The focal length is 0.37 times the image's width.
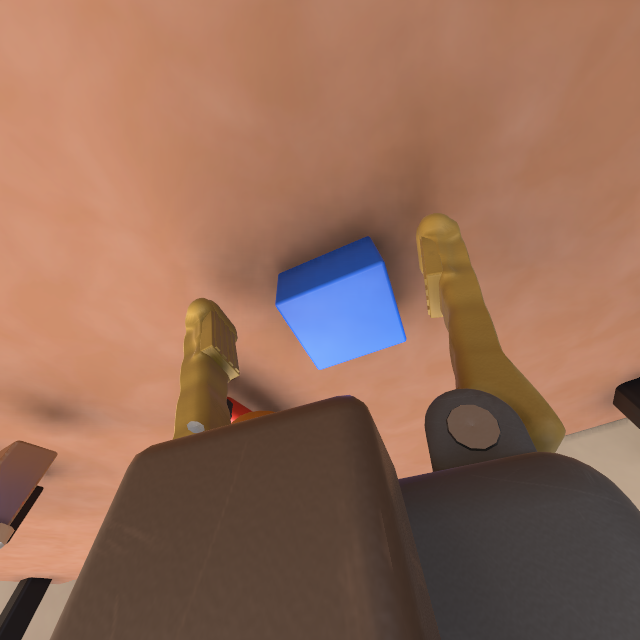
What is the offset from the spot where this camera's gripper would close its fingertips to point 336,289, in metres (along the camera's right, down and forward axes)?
(0.011, 0.004, -0.001)

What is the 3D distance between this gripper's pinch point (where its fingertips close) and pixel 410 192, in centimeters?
6.9

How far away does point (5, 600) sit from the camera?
4.379 ft

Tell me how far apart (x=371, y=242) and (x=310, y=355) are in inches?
2.96

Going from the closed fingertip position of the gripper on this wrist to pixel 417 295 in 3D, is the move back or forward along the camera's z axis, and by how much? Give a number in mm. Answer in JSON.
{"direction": "forward", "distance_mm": 46}

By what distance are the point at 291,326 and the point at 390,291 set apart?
0.186 ft

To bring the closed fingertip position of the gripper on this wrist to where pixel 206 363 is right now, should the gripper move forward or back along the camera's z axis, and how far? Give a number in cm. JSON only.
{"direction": "back", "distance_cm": 3.0}

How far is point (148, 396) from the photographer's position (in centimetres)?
22.7

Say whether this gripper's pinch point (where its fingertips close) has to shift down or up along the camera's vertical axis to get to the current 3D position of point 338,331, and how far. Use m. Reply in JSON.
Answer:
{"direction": "down", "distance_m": 0.026}

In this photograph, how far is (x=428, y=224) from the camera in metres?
0.11

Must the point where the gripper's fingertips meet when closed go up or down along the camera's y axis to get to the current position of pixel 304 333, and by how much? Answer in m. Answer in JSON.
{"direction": "down", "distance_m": 0.027}

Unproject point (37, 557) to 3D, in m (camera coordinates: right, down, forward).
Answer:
(-0.546, 0.459, 0.508)

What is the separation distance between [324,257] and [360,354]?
0.209ft

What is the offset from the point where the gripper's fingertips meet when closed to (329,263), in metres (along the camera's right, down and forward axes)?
(0.007, -0.012, 0.011)

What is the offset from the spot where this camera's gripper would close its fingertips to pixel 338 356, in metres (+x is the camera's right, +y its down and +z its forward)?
(0.014, 0.042, 0.031)

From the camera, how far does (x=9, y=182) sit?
122 mm

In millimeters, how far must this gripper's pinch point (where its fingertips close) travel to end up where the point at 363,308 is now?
30

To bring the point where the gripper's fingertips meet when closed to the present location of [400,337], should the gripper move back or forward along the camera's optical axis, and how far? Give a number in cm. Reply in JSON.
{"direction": "forward", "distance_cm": 2.4}

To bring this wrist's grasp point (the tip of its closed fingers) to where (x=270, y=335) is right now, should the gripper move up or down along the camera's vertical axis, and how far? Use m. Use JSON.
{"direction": "down", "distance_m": 0.031}

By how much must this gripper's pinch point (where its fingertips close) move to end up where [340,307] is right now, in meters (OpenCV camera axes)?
(0.013, 0.013, 0.007)
